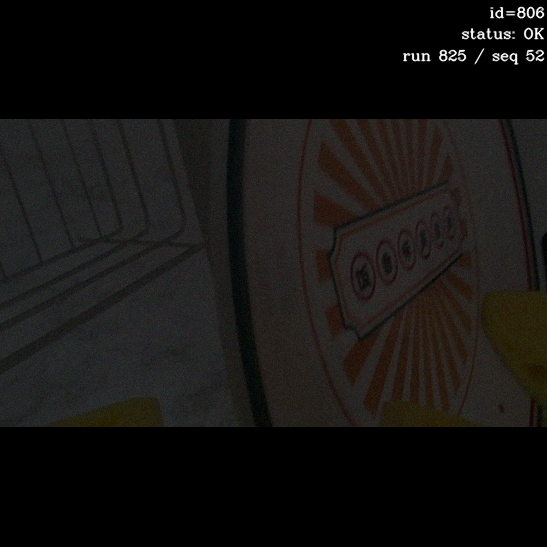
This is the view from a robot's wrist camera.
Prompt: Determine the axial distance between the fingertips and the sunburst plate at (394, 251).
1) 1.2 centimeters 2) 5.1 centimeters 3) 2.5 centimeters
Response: 2

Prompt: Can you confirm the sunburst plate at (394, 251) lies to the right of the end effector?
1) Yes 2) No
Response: 1

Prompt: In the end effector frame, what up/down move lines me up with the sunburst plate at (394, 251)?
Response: 1.2 centimeters up

